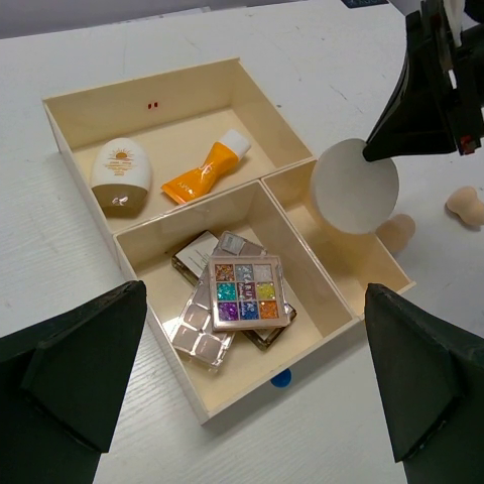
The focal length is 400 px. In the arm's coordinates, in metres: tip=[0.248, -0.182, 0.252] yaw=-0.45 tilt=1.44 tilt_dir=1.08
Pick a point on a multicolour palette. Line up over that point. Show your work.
Multicolour palette: pixel (247, 284)
Going straight down, the gripper lands at: (196, 399)
Gap right in the image: about 0.036 m
Gap up in the image: about 0.102 m
Image right, in the arm's axes = (cos(yaw), sin(yaw)) = (cos(-0.45), sin(-0.45)) = (0.900, -0.435)
Image up, in the arm's axes = (-sin(yaw), cos(yaw)) = (0.435, 0.900)
Move = gap right * image right + gap up * image up = 0.036 * (0.900, -0.435) + 0.102 * (0.435, 0.900) = (0.077, 0.076) m
Target = tip + move = (0.248, -0.182) + (0.077, 0.076) = (0.325, -0.106) m
Length of the move = sqrt(0.077^2 + 0.076^2) = 0.108 m
Lined up before the move (within 0.02 m)? 0.108 >= 0.02, so no
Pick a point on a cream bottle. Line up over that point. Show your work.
Cream bottle: pixel (121, 170)
Going straight down, the gripper lands at: (196, 399)
Gap right in the image: about -0.101 m
Gap up in the image: about 0.217 m
Image right, in the arm's axes = (cos(yaw), sin(yaw)) = (cos(-0.45), sin(-0.45)) = (0.900, -0.435)
Image up, in the arm's axes = (-sin(yaw), cos(yaw)) = (0.435, 0.900)
Move = gap right * image right + gap up * image up = -0.101 * (0.900, -0.435) + 0.217 * (0.435, 0.900) = (0.003, 0.239) m
Target = tip + move = (0.248, -0.182) + (0.003, 0.239) = (0.251, 0.057) m
Length of the move = sqrt(0.003^2 + 0.239^2) = 0.239 m
Lined up before the move (within 0.02 m)? 0.239 >= 0.02, so no
